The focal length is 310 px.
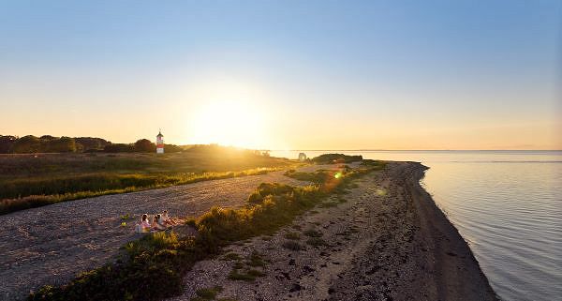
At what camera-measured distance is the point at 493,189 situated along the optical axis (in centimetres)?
4834

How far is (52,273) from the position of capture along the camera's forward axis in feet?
36.7

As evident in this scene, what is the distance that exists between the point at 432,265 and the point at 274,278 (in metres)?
8.73

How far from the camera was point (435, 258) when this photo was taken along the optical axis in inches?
680

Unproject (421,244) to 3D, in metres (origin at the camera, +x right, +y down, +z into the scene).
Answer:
(8.97, 5.96, 19.53)

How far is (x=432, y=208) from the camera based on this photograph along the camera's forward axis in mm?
32625

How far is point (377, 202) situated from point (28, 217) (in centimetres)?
3014

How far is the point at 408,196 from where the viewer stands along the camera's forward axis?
39531 mm

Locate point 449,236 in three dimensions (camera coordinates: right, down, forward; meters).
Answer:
(12.11, 6.21, 22.11)

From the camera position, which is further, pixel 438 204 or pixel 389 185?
pixel 389 185

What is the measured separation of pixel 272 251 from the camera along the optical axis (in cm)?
1588

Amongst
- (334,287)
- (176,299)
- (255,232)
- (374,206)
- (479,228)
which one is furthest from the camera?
(374,206)

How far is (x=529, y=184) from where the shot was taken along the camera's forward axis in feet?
182

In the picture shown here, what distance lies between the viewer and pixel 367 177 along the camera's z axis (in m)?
59.4

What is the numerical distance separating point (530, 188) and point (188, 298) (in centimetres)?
5748

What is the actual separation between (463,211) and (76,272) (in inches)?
1340

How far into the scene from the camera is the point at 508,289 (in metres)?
14.2

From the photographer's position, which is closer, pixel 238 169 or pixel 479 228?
pixel 479 228

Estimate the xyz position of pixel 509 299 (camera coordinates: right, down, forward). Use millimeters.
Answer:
(9825, 6416, 13219)

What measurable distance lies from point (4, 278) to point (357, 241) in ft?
54.5

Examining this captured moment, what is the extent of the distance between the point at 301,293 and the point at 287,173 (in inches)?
1608

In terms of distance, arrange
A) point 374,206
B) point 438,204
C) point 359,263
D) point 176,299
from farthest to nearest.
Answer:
1. point 438,204
2. point 374,206
3. point 359,263
4. point 176,299

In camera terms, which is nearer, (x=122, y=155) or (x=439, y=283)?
(x=439, y=283)
